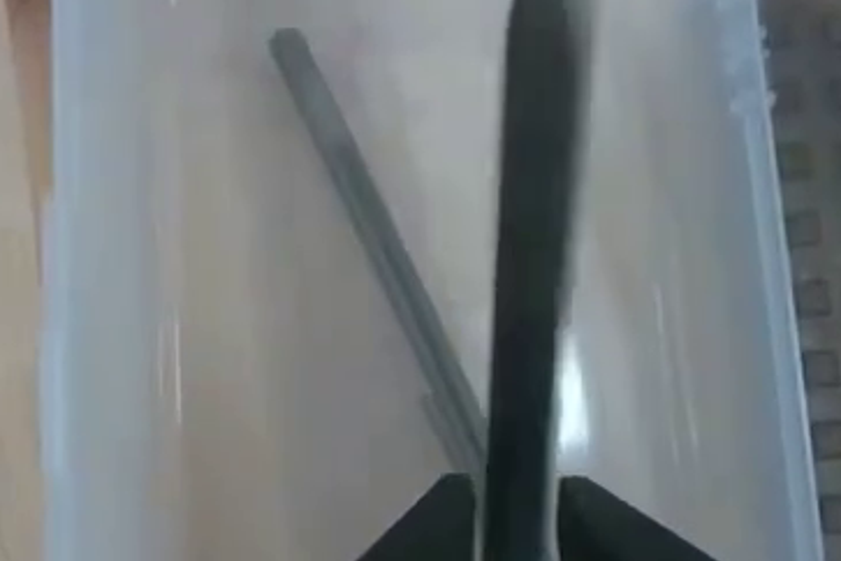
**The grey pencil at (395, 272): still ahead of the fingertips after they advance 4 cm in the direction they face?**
Yes.

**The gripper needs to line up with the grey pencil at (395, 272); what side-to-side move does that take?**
Left by 2.2 cm.

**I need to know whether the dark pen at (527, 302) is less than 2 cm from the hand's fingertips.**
No.

